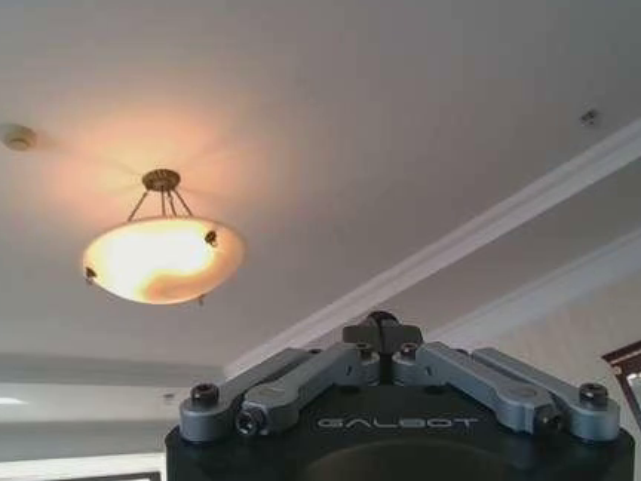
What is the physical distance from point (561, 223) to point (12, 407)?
3.55 m

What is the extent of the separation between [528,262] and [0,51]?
2.94 meters

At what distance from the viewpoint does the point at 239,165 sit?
224.3 cm

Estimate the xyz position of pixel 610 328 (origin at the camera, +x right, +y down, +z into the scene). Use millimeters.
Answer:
(1763, 536, 3473)

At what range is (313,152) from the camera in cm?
226.2

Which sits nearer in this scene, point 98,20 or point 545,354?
point 98,20

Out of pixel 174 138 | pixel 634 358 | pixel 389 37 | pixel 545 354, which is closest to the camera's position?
pixel 389 37

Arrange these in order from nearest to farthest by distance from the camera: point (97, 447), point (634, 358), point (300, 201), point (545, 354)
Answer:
point (300, 201), point (634, 358), point (545, 354), point (97, 447)

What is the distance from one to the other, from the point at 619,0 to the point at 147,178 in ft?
5.86

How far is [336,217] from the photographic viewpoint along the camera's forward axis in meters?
2.76

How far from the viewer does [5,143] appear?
6.166ft

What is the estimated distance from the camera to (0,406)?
379.3 centimetres

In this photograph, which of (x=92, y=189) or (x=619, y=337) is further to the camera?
(x=619, y=337)

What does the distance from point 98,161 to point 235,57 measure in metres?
0.65

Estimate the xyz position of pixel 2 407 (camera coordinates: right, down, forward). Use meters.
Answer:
(-2.007, 1.050, 3.828)

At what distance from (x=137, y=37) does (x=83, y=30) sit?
138 millimetres

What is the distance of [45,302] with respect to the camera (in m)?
2.88

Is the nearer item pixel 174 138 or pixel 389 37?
pixel 389 37

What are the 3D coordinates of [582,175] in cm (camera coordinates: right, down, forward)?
(127.9, -31.6, 275.4)

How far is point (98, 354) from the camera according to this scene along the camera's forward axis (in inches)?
141.99

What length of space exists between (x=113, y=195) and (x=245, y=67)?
2.606ft

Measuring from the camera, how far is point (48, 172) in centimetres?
204.9

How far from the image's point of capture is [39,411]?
4.04m
